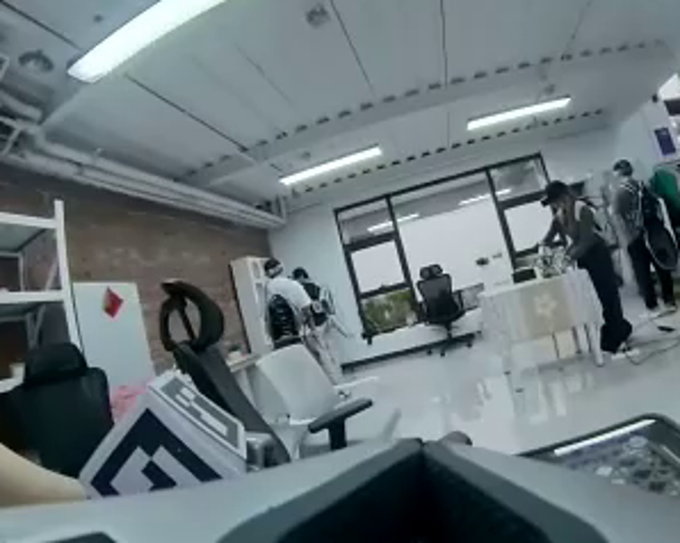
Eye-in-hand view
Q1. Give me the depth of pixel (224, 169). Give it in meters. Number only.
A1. 3.280

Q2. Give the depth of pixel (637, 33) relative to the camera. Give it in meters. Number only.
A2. 1.860

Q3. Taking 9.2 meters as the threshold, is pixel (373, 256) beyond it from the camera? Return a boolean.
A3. False

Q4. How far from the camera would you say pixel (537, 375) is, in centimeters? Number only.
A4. 213.0

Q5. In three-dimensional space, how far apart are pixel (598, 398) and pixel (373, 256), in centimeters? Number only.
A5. 261.5

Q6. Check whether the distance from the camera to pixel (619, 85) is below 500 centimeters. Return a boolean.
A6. True

